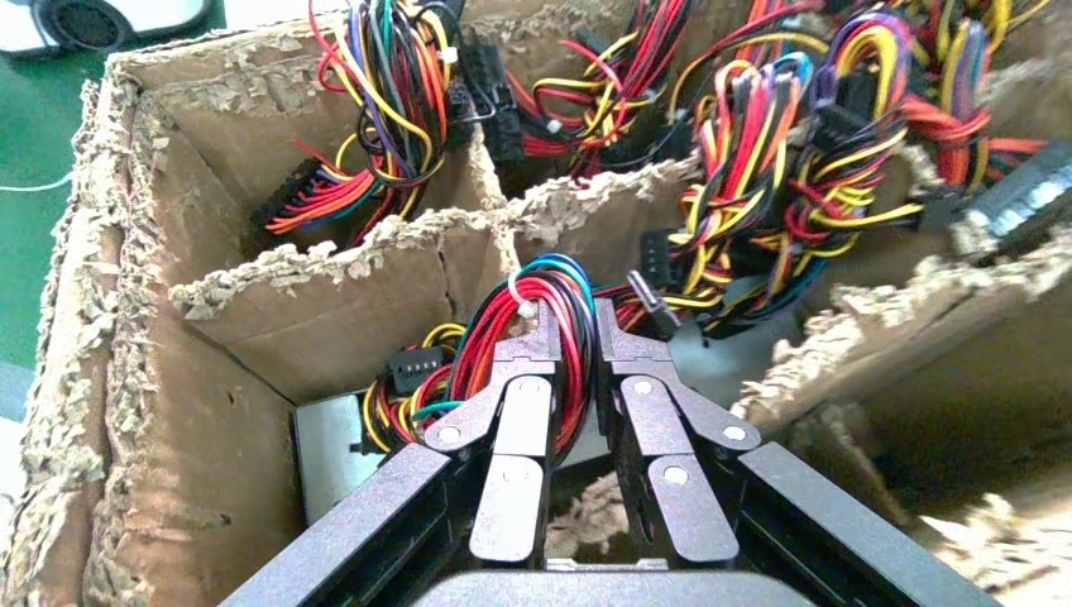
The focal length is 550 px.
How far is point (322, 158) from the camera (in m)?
0.231
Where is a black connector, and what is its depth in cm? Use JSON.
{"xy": [300, 180], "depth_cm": 23.1}
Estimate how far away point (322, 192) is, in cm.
22.4
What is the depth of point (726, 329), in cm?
26.6
